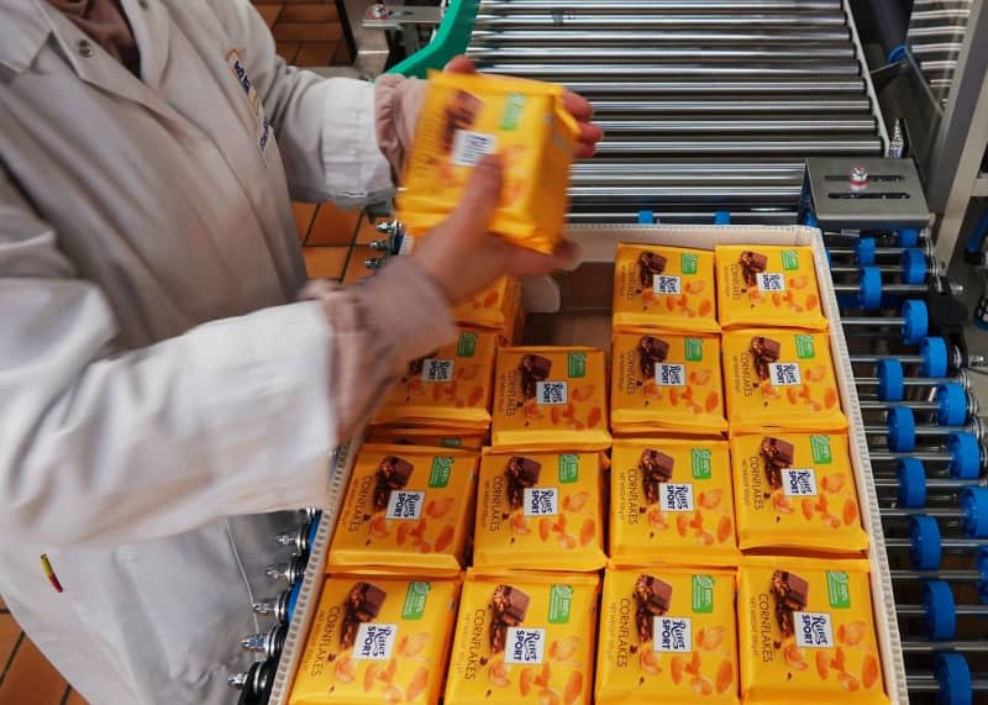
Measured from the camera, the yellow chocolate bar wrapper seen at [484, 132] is 85.0 centimeters away.
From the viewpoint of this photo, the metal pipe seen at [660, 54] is 130.2 centimeters away.
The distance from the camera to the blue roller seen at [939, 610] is 89.6 centimeters.
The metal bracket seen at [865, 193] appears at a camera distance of 110.2 centimeters.
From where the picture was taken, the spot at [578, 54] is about 130.3 centimeters away.
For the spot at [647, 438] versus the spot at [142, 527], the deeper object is the spot at [647, 438].
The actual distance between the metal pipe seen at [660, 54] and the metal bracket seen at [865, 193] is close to 29.8 centimeters.
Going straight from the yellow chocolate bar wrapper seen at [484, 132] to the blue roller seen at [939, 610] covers 45.2 centimeters.
